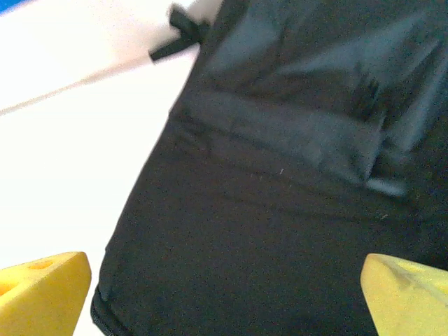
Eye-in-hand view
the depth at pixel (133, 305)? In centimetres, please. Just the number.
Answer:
23.3
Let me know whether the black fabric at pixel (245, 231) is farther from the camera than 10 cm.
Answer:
Yes
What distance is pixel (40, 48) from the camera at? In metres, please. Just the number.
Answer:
0.432
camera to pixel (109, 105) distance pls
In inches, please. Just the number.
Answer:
16.8
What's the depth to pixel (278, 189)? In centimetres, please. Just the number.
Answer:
24.2
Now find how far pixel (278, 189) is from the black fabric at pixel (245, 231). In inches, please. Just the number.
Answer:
1.8
